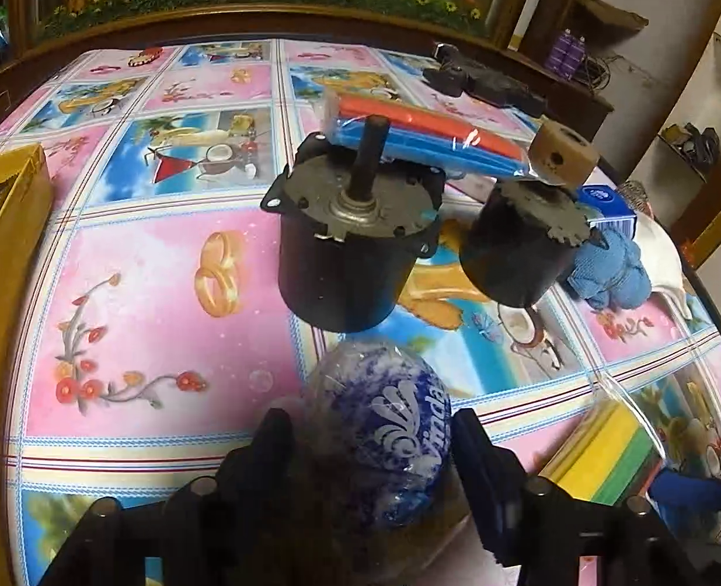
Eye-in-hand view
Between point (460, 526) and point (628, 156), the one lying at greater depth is point (628, 156).
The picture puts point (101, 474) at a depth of 94 mm.
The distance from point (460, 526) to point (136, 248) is 196 mm.
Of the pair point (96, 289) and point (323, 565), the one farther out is point (96, 289).
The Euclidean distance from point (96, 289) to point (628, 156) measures 1801 mm.
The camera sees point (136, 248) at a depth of 161 mm.
